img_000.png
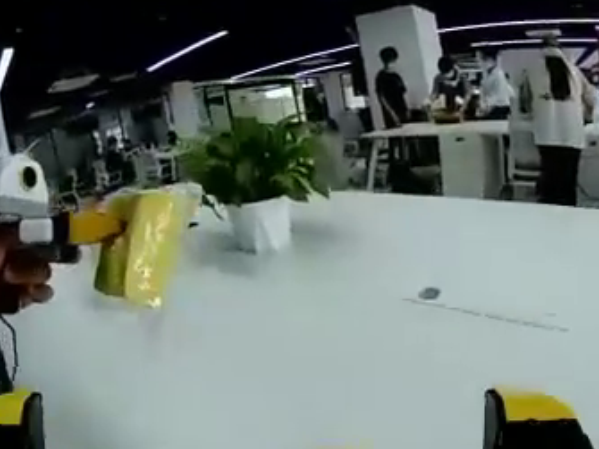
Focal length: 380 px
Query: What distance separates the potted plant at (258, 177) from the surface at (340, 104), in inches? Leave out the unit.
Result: 205.2
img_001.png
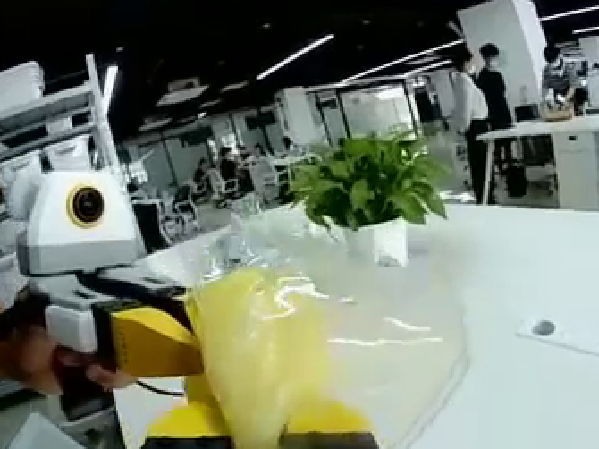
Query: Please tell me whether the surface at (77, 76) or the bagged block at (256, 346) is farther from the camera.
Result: surface at (77, 76)
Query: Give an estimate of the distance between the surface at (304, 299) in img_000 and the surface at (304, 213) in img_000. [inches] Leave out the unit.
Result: 23.8
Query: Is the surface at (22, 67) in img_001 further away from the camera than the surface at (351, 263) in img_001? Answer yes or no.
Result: yes
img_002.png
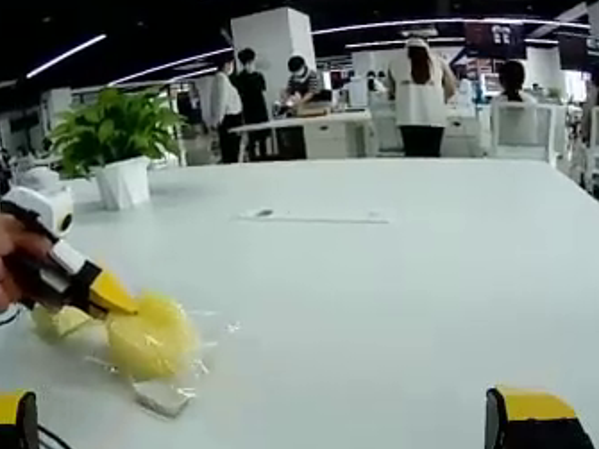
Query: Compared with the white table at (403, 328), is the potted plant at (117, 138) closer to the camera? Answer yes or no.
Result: no
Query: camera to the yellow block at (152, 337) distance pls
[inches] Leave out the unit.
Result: 11.8
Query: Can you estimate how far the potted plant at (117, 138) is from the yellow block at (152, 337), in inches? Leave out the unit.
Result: 28.5
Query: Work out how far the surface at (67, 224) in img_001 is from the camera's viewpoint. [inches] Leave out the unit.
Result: 7.5
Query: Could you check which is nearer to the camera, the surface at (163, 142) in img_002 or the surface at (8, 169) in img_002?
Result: surface at (163, 142) in img_002
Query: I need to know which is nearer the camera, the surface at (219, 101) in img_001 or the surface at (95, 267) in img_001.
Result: surface at (95, 267) in img_001
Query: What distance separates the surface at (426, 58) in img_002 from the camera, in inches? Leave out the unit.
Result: 95.1
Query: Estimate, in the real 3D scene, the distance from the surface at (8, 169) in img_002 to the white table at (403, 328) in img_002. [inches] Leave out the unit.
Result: 240.9
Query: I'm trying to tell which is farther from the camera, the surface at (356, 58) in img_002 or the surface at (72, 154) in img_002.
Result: surface at (356, 58) in img_002
